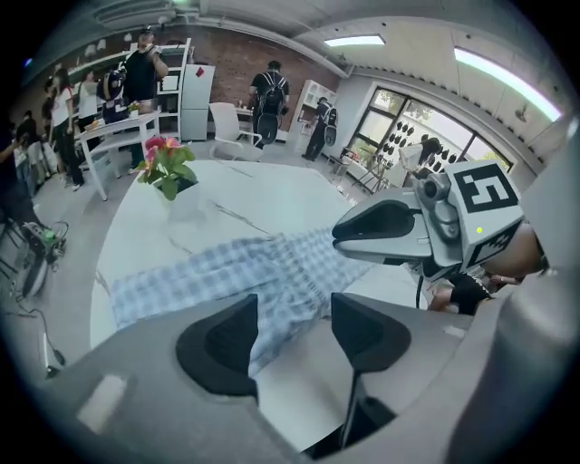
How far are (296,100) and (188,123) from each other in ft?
9.02

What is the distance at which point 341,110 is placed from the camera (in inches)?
121.85

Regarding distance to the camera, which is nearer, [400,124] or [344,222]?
[344,222]

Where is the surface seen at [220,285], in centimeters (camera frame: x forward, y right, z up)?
(17.2, -10.2, -8.3)

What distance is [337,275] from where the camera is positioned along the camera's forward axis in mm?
264

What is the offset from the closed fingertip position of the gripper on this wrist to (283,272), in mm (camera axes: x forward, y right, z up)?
(108, -24, -22)

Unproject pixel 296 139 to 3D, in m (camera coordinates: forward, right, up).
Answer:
(3.321, 0.110, 2.365)

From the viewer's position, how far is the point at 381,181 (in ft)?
8.79

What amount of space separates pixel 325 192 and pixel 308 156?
3.29 m

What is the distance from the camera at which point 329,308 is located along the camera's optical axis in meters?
0.20

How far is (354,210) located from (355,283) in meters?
0.18

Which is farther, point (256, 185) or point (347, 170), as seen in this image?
point (347, 170)

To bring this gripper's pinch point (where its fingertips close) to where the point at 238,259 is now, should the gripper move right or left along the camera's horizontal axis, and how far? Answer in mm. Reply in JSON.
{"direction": "left", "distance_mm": 95}

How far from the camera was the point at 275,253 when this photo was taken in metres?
0.24

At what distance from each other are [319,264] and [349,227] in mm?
118

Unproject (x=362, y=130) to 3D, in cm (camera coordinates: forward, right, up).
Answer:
(307.9, 191.0, 264.4)

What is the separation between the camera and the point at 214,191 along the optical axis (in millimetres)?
316

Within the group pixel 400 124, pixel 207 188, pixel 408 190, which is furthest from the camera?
pixel 400 124

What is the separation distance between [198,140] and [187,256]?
10.925 ft

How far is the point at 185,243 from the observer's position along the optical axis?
0.667 feet

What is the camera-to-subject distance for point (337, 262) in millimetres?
279

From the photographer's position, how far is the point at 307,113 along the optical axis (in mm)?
3140

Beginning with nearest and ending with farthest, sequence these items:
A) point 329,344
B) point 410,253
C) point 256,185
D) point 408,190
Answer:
point 410,253 → point 408,190 → point 329,344 → point 256,185

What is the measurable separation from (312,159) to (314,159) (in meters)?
0.05

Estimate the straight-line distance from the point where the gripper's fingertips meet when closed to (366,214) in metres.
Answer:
0.12

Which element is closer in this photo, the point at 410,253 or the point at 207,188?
the point at 410,253

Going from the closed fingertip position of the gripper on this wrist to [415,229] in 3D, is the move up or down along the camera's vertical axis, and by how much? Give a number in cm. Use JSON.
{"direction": "up", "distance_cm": 5.0}
